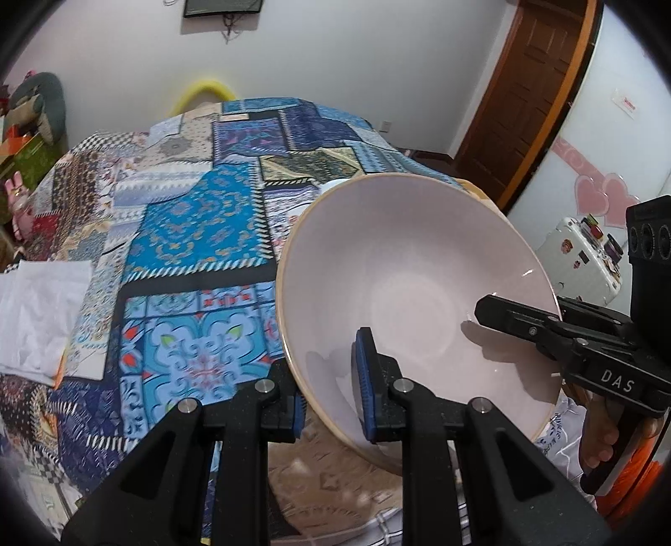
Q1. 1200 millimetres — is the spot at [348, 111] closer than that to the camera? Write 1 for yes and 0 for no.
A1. 0

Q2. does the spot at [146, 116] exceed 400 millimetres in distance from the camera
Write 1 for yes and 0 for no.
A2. 1

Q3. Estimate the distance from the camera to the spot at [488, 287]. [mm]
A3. Roughly 149 millimetres.

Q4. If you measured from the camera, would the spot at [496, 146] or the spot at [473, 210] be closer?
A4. The spot at [473, 210] is closer to the camera.

